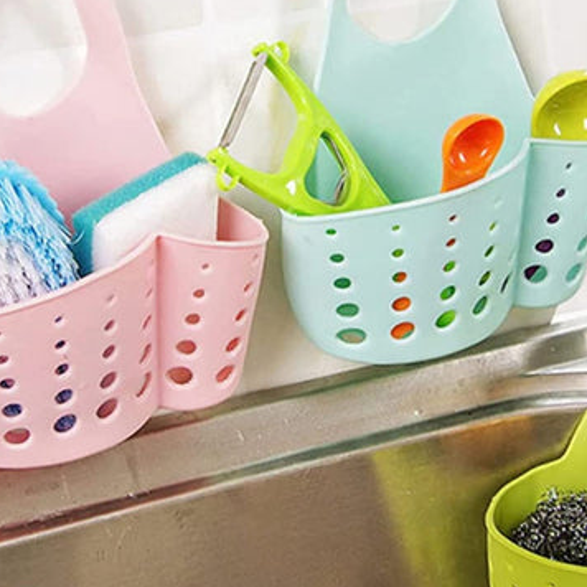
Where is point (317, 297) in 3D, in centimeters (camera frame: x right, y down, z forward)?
(1, 0, 76)

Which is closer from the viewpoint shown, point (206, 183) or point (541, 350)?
point (206, 183)

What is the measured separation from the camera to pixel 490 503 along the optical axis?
0.81 meters

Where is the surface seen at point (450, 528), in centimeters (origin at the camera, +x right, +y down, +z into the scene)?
(10, 14, 82)

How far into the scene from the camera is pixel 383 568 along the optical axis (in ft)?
2.66

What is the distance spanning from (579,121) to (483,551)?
0.89ft

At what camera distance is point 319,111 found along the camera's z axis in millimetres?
754

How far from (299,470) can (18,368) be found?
0.63 feet

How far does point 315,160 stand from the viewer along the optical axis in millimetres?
774

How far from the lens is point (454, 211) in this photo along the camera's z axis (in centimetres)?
73

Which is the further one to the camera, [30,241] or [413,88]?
[413,88]

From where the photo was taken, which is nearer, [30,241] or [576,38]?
[30,241]

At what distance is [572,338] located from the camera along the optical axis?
88cm

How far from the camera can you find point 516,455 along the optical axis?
0.82 meters

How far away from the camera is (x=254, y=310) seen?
810 millimetres

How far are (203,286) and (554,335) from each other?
0.28 m

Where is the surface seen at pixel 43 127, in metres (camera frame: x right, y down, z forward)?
(-0.13, -0.09, 0.72)

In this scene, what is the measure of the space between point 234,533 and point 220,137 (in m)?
0.23

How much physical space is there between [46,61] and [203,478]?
250 millimetres

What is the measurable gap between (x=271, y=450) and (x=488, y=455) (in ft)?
0.44

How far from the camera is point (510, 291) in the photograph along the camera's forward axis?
808 millimetres
